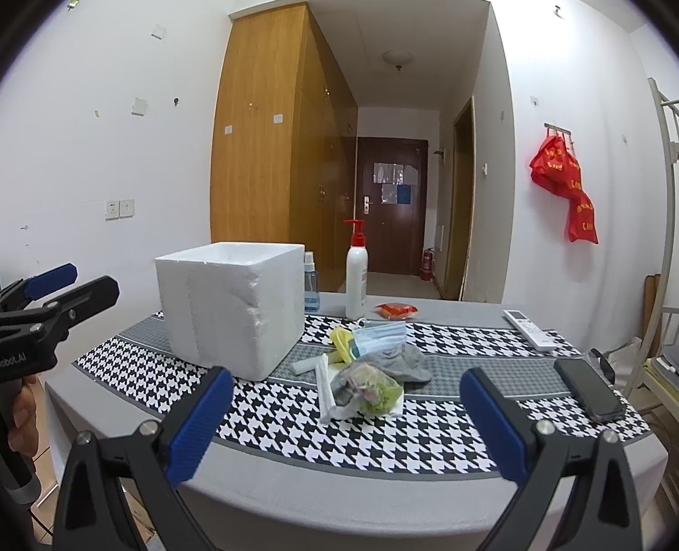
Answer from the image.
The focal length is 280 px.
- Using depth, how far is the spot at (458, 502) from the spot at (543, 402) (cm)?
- 20.8 centimeters
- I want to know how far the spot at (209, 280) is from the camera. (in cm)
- 31.2 centimeters
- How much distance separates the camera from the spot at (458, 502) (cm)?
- 15.7 centimeters
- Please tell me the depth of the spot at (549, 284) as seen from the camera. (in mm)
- 1250 millimeters
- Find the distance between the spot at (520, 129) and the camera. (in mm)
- 1097 millimeters
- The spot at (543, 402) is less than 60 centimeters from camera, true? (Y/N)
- Y
